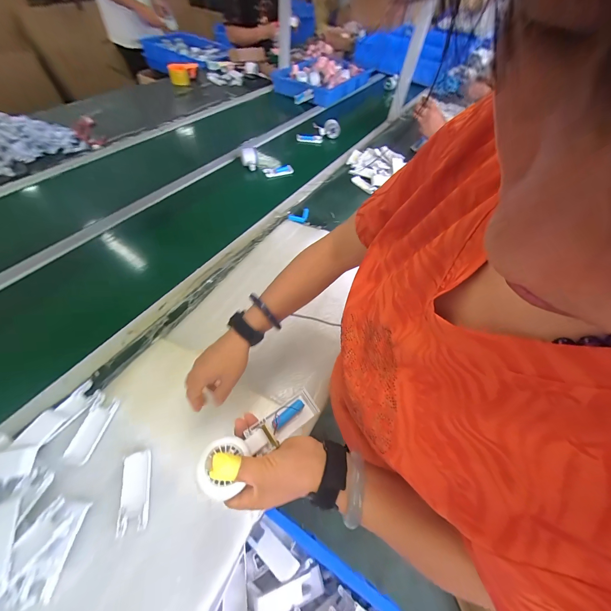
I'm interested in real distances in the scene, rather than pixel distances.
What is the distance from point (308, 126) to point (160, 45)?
120.2cm

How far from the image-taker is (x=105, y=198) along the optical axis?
3.656 ft

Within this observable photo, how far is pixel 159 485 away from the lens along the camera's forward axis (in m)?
0.41

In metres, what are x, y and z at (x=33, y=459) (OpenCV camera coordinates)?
(-0.421, 0.238, 0.398)

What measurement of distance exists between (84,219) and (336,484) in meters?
1.40

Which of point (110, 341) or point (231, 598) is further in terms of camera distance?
point (110, 341)

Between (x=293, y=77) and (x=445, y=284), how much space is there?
1.63 meters

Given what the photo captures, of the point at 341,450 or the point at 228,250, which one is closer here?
the point at 341,450

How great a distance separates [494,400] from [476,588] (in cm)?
21.2

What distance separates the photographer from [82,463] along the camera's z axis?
41.2 centimetres

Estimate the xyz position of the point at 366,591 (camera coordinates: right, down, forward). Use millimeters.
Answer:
(102, 478, 430)

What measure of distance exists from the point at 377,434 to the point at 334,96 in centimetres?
166.9

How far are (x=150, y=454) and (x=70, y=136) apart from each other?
44.79 inches

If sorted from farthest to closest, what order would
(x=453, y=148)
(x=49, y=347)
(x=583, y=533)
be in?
1. (x=49, y=347)
2. (x=453, y=148)
3. (x=583, y=533)

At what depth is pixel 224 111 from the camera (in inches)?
48.30

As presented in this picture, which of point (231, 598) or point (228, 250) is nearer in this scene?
point (231, 598)

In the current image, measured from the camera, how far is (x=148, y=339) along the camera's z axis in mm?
549

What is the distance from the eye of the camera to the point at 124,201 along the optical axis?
1.22 metres

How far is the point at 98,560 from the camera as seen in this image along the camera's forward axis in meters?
0.36

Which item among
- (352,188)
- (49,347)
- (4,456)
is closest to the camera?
(4,456)

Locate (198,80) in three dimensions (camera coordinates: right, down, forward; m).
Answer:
(-0.569, -1.200, 1.370)

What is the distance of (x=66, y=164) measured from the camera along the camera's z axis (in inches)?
34.58

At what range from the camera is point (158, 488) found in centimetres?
40.3
